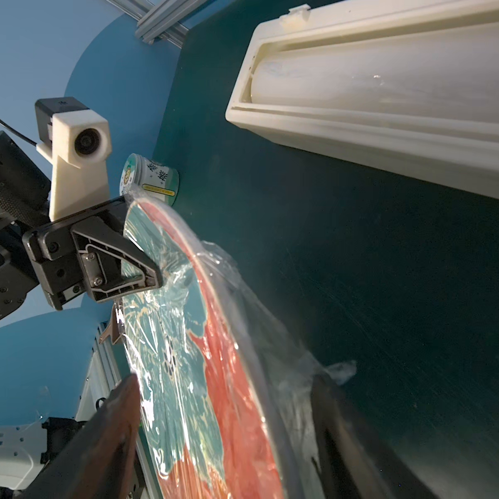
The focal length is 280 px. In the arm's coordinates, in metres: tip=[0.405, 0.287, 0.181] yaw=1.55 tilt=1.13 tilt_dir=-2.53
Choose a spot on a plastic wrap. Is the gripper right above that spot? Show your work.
Plastic wrap: pixel (212, 430)
Where the gripper would land: (408, 377)
Error right in the image ≈ -0.032 m
Error up in the image ≈ -0.017 m
Image right, in the arm's axes = (cos(yaw), sin(yaw)) = (cos(1.55), sin(1.55)) = (0.021, 1.000)
Image up, in the arm's axes = (-sin(yaw), cos(yaw)) = (-1.000, 0.021)
Move = error right × image right + error up × image up = -0.032 × (0.021, 1.000) + (-0.017) × (-1.000, 0.021) = (0.016, -0.032) m
New position = tip + move = (0.405, 0.287) + (0.016, -0.032) = (0.421, 0.255) m
Length of the move = √(0.016² + (-0.032)²) = 0.036 m
Lined up (within 0.02 m)? 0.036 ≥ 0.02, so no
